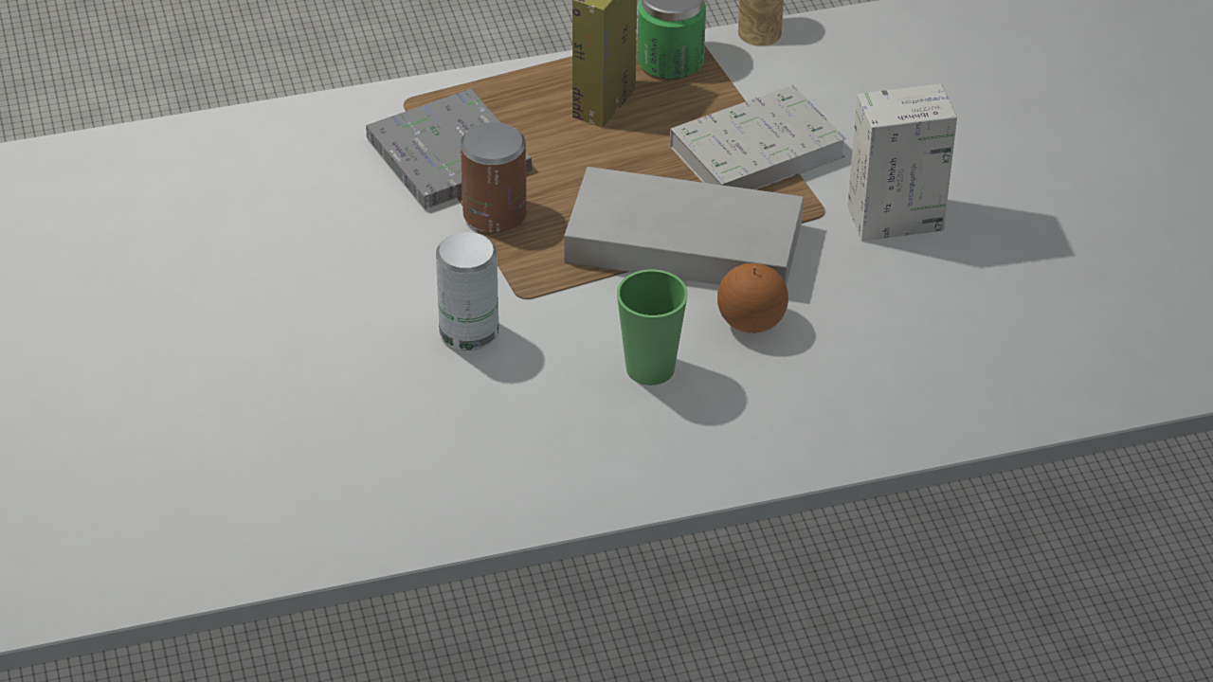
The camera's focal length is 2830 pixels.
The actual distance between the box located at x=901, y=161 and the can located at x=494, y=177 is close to 0.46 m.
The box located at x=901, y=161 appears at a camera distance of 3.18 m.
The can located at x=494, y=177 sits 3.19 m from the camera.
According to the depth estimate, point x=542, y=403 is 3.05 m from the camera.
